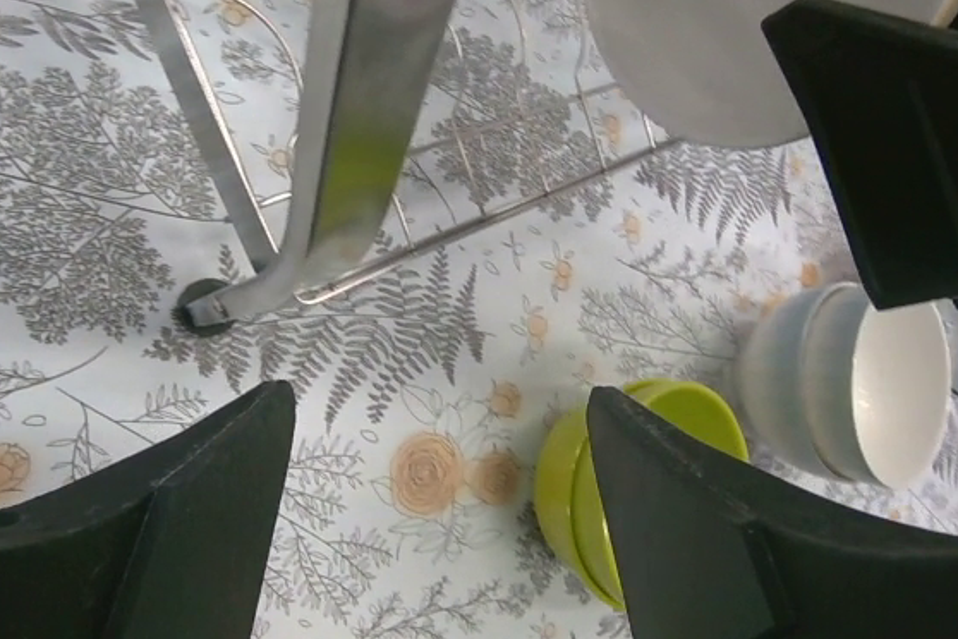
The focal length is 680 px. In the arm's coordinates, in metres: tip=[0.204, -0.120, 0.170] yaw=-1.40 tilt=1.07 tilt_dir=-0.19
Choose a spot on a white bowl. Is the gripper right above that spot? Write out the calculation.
White bowl: at (850, 392)
Going straight down, the gripper lands at: (243, 389)
Offset right in the picture: about 0.283 m
Offset up in the picture: about -0.002 m
Picture right, in the arm's axes = (cos(yaw), sin(yaw)) = (cos(-1.40), sin(-1.40)) = (0.170, -0.985)
Picture up, in the arm's axes = (-sin(yaw), cos(yaw)) = (0.985, 0.170)
Move = offset right * picture right + offset up * picture up = 0.283 * (0.170, -0.985) + (-0.002) * (0.985, 0.170) = (0.046, -0.279) m
New position = tip + move = (0.204, -0.120) + (0.046, -0.279) = (0.250, -0.399) m
Length of the move = sqrt(0.046^2 + (-0.279)^2) = 0.283 m
Lined up (within 0.02 m)? 0.283 >= 0.02, so no
